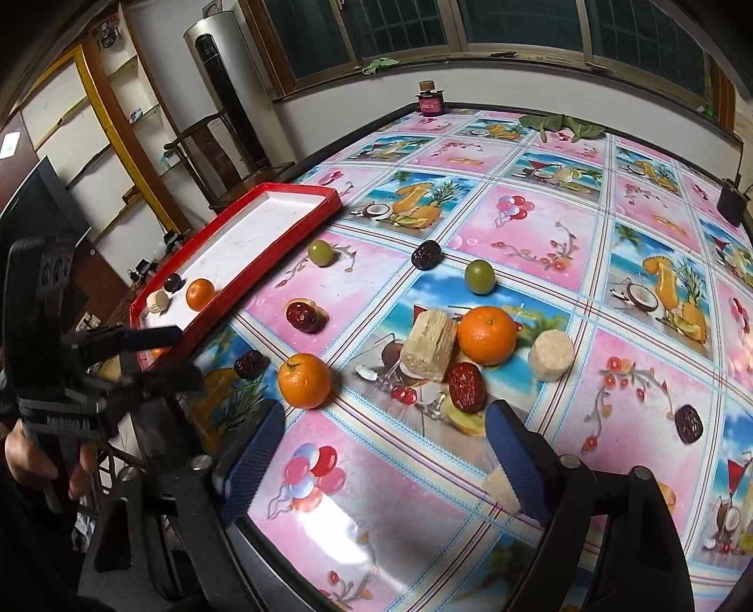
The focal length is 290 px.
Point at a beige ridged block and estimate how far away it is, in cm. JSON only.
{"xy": [429, 345], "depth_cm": 16.3}
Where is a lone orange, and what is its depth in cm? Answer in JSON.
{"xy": [304, 380], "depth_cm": 17.1}
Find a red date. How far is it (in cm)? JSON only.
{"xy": [466, 386], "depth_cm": 15.7}
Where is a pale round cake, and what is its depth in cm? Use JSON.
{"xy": [551, 356], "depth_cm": 14.3}
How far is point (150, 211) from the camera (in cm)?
141.0
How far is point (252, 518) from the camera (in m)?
0.146
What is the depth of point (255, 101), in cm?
138.1
